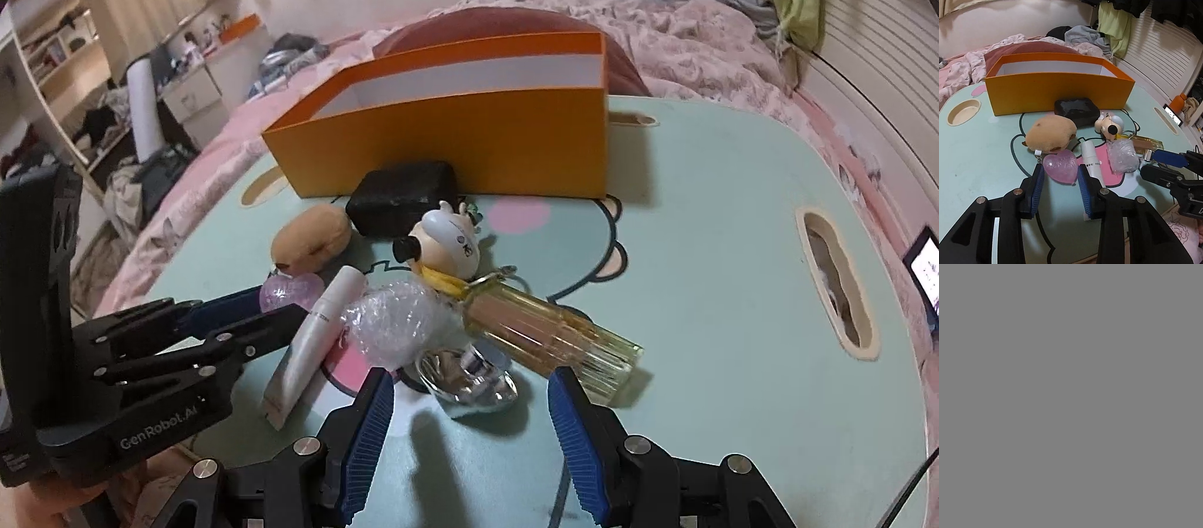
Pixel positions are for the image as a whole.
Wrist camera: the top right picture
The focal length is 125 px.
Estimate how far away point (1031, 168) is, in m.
0.131
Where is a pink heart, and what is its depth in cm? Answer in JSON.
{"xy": [1061, 169], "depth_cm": 11.6}
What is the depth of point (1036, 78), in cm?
14.8
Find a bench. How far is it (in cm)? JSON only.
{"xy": [959, 162], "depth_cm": 11.9}
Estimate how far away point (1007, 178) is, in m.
0.119
